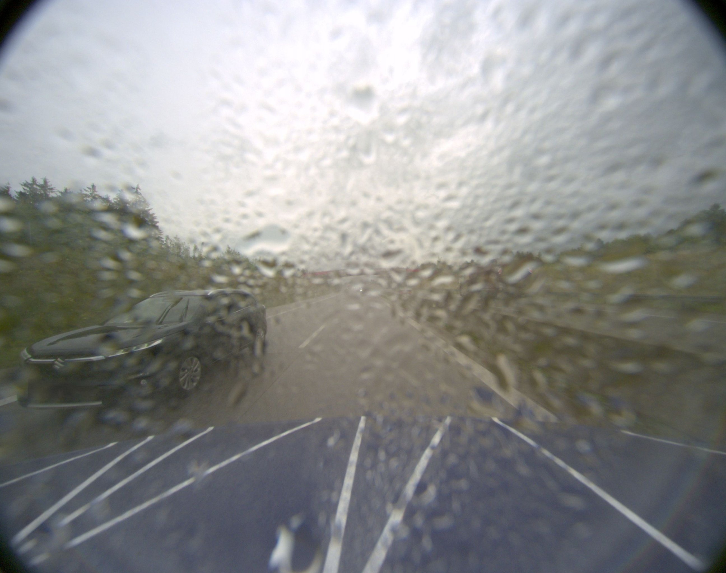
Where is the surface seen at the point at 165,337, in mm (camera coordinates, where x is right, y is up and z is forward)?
(-2894, -706, 3706)

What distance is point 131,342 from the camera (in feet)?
11.6

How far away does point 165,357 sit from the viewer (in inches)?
133

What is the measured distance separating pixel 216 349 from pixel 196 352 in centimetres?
48

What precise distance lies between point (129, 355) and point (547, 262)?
794 inches

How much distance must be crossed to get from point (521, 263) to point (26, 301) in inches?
974

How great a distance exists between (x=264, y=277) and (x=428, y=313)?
36.9 metres

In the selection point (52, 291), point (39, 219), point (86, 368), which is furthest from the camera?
point (39, 219)

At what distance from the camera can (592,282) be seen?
23.6 metres

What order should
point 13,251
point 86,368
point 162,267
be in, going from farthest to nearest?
point 162,267
point 13,251
point 86,368

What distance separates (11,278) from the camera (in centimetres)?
1130

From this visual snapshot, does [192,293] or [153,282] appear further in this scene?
[192,293]

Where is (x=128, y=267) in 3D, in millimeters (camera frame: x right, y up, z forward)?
(-17009, 1604, 18405)

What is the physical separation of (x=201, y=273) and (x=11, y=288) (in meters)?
15.9

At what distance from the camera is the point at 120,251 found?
19918 millimetres

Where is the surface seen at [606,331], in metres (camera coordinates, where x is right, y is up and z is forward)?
(8.20, -1.42, 8.63)

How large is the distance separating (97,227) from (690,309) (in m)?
38.2

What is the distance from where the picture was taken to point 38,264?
13.1 meters

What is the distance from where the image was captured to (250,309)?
628cm

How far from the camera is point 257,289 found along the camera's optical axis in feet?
110

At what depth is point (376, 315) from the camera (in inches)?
546

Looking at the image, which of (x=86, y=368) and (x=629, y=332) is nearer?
(x=86, y=368)

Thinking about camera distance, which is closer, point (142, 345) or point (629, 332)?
point (142, 345)
